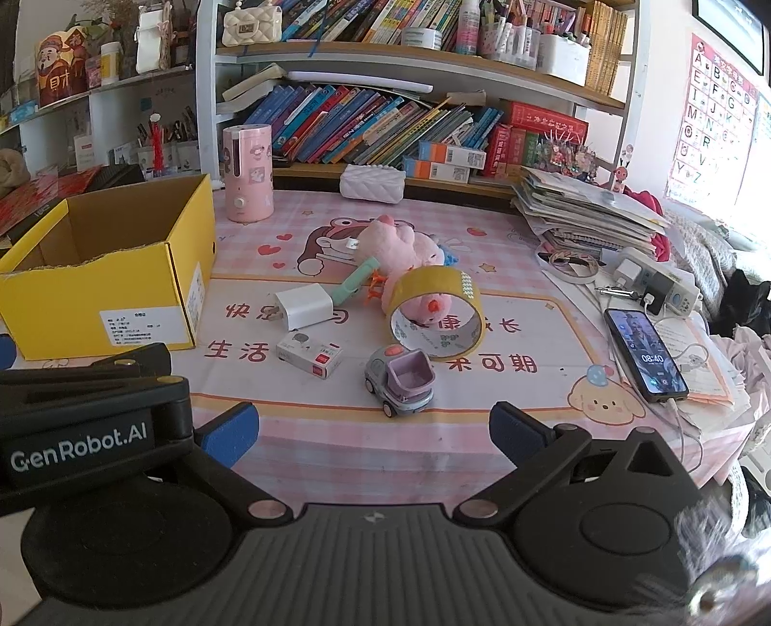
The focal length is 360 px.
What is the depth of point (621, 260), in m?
0.503
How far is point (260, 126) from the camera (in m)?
0.500
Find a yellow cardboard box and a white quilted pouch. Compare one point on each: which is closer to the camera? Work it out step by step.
Yellow cardboard box: pixel (111, 275), depth ≈ 25.3 cm
White quilted pouch: pixel (381, 183), depth ≈ 64.9 cm
Compare the depths: 25.3 < 64.9
Answer: yellow cardboard box
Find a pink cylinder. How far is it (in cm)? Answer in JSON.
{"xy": [247, 150], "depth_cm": 49.9}
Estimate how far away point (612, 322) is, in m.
0.398
